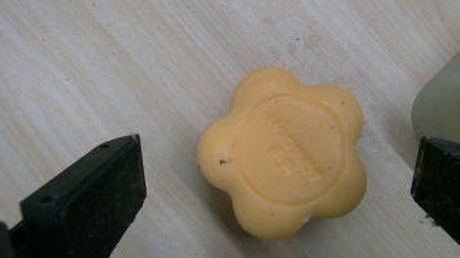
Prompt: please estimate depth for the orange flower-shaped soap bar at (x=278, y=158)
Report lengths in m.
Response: 0.098

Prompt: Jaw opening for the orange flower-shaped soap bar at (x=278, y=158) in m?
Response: 0.060

